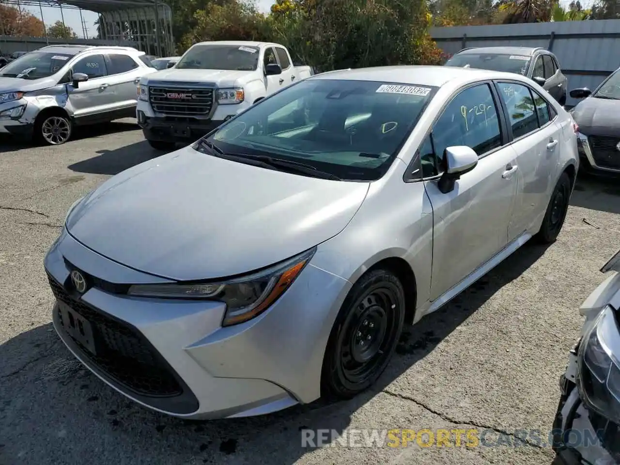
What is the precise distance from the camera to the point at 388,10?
45.3 feet

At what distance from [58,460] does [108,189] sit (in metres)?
1.45

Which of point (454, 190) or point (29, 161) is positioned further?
point (29, 161)

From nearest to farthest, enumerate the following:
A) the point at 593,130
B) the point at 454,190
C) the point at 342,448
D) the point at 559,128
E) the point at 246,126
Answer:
the point at 342,448, the point at 454,190, the point at 246,126, the point at 559,128, the point at 593,130

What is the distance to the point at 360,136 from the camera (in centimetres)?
314

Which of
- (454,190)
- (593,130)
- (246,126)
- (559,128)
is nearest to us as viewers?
(454,190)

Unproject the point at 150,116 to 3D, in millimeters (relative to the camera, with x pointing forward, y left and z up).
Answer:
(7887, 2465, 1784)

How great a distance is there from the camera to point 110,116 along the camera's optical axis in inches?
399

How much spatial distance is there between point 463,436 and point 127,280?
178 cm

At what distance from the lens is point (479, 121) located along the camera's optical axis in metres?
3.51

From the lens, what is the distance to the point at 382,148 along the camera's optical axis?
117 inches

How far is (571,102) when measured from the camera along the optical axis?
524 inches

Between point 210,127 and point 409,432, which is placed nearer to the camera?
point 409,432

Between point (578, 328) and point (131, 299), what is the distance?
2906mm

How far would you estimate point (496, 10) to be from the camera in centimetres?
3347

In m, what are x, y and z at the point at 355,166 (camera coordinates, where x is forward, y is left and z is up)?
(2.88, -0.26, 0.37)

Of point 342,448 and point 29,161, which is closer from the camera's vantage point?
point 342,448

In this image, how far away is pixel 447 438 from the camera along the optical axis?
99.4 inches

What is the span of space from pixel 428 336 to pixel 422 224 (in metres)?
0.93

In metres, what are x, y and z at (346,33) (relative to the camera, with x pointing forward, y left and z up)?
(14.46, -1.02, 5.65)

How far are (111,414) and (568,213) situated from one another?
17.2 feet

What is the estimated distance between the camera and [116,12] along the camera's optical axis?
24938 mm

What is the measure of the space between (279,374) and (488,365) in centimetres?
147
